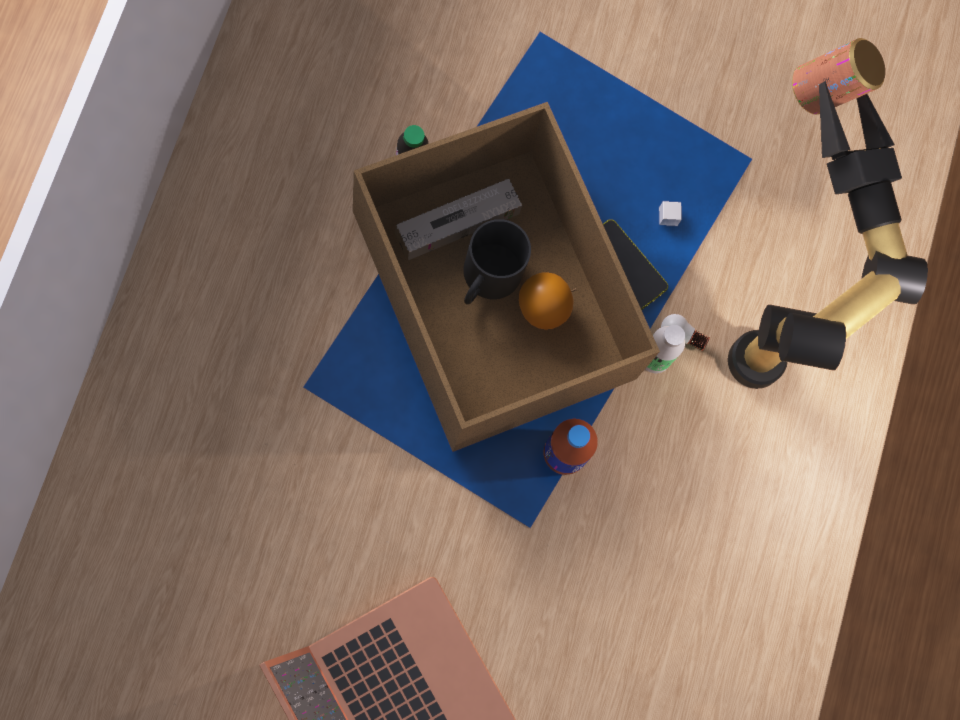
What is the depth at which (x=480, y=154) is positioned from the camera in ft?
7.365

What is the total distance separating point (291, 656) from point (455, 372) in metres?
0.485

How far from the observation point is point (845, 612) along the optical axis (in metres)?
3.022

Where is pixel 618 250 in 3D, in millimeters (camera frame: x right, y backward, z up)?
(212, -2295, 168)

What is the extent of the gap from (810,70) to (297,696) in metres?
1.100

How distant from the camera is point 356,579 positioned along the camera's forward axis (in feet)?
7.050

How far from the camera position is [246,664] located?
2.106 m

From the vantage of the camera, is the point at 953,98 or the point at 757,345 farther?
the point at 953,98

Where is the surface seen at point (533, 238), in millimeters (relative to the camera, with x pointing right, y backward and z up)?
(82, -2293, 186)

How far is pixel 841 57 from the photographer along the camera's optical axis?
2.038 metres

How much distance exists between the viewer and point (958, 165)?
328.6 centimetres

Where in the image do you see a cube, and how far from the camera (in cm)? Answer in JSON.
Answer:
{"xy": [670, 213], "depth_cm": 229.6}

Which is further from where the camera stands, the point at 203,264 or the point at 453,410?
the point at 203,264

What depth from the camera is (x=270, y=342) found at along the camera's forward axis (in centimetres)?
222.1

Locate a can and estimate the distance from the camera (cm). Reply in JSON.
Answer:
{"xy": [840, 75], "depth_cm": 204.1}

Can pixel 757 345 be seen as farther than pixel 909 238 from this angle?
No

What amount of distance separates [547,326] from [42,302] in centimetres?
73.3

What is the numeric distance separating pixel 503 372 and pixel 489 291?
12.3 cm

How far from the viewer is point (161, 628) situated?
210.7cm
